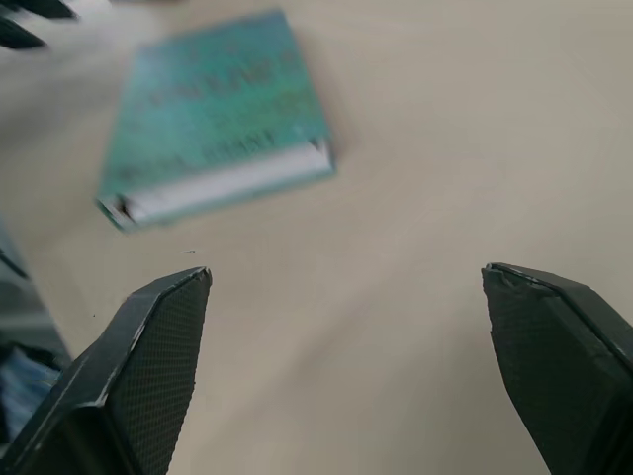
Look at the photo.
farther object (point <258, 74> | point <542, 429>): Point <258, 74>
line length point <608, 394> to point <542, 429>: 0.8 in
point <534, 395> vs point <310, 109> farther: Point <310, 109>
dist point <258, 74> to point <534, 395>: 12.4 in
